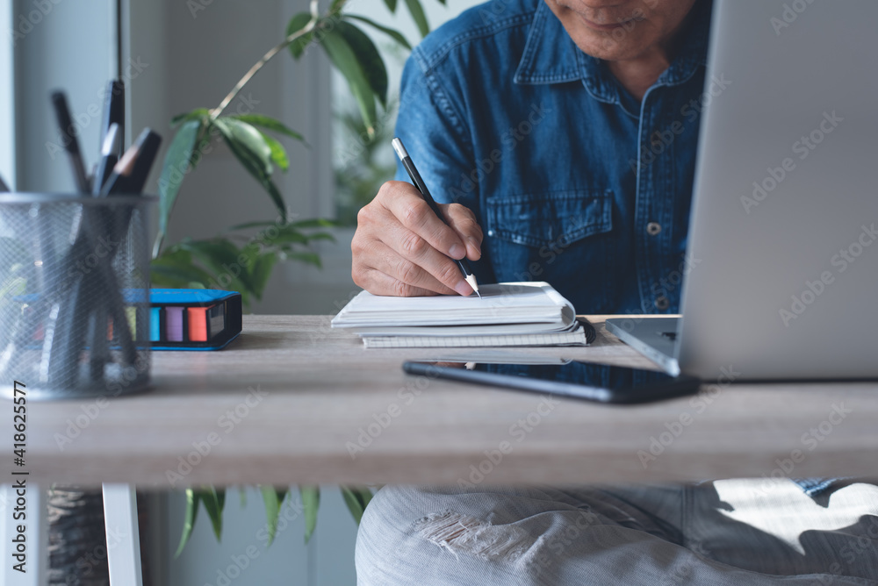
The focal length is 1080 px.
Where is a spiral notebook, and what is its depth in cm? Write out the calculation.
Position in the image: (465, 319)
Opposite edges: (332, 321), (574, 318)
Span in the image = √((574 − 332)² + (321 − 318)²) = 242 px
Actual span ≈ 17.1 cm
Depth = focal length × actual span / span in the image = 1080 × 17.1 / 242 = 76.3 cm
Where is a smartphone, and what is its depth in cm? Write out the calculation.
Position in the image: (565, 379)
Opposite edges: (402, 368), (697, 389)
Span in the image = √((697 − 402)² + (389 − 368)²) = 296 px
Actual span ≈ 17.0 cm
Depth = focal length × actual span / span in the image = 1080 × 17.0 / 296 = 62.0 cm
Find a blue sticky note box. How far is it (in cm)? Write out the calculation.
Position in the image: (193, 318)
Opposite edges: (149, 320), (241, 316)
Span in the image = √((241 − 149)² + (320 − 316)²) = 92 px
Actual span ≈ 6.3 cm
Depth = focal length × actual span / span in the image = 1080 × 6.3 / 92 = 74.0 cm
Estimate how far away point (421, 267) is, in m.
0.864
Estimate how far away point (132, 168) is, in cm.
59.4
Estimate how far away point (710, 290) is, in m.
0.597
